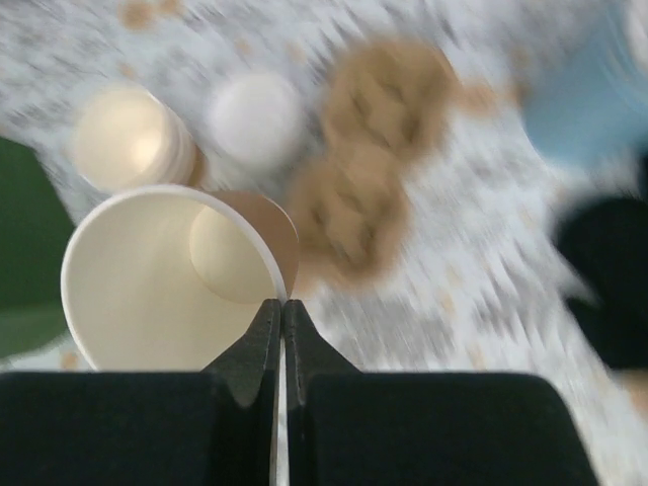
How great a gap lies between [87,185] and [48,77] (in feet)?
0.475

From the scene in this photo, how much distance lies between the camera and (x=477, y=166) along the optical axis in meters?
0.440

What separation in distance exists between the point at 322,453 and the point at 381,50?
39.5 centimetres

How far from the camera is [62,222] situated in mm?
455

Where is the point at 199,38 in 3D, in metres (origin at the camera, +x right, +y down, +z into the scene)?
(-0.139, -0.228, 0.478)

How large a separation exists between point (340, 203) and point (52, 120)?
0.359 metres

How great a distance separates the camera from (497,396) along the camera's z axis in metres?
0.034

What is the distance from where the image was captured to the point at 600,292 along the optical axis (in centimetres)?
39.9

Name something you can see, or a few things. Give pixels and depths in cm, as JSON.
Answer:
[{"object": "tan paper cup", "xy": [145, 284], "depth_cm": 18.4}]

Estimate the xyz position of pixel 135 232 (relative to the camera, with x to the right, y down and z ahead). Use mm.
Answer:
(-76, -4, 169)

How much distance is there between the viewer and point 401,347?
43.3 centimetres

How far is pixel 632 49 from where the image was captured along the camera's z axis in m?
0.286

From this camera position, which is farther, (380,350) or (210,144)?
(210,144)

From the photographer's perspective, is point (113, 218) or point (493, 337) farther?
point (493, 337)

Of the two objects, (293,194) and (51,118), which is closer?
(293,194)

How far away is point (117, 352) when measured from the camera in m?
0.163

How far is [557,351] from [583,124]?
206 millimetres

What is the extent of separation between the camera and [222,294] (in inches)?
8.60
